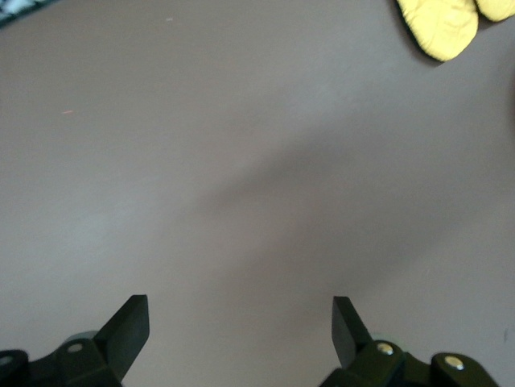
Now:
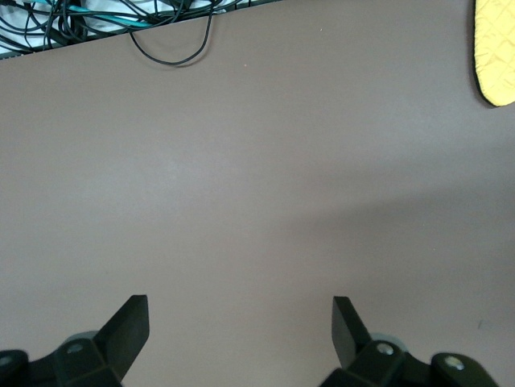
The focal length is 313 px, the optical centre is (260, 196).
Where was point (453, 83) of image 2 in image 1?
[383, 45]
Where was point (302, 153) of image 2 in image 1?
[210, 215]
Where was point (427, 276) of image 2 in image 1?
[430, 307]
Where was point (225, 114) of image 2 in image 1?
[67, 199]
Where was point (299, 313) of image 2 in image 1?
out of view
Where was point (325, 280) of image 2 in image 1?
[306, 370]
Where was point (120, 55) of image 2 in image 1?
out of view
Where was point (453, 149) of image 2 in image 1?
[410, 135]
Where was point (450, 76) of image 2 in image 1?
[376, 37]
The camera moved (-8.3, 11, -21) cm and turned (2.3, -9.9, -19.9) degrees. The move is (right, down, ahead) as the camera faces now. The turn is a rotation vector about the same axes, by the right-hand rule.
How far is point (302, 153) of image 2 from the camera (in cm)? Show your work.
In image 1: (210, 215)
Lens distortion: small
Corrected for the turn = (210, 215) rotated by (-2.3, 9.9, 19.9) degrees = (258, 218)
Parallax in y = 218 - 153 = 65 px
Pixels from centre = 218 - 196 = 22 px
Depth = (focal length * move down - pixels from centre * move ahead) / parallax = (313 * 11 - 22 * (-21)) / 65 = (3443 - (-462)) / 65 = 3905 / 65 = 60.1 cm
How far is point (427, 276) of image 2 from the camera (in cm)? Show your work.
In image 1: (430, 307)
Lens distortion: small
Corrected for the turn = (430, 307) rotated by (-2.3, 9.9, 19.9) degrees = (452, 402)
Parallax in y = 402 - 276 = 126 px
Pixels from centre = 402 - 196 = 206 px
Depth = (focal length * move down - pixels from centre * move ahead) / parallax = (313 * 11 - 206 * (-21)) / 126 = (3443 - (-4326)) / 126 = 7769 / 126 = 61.7 cm
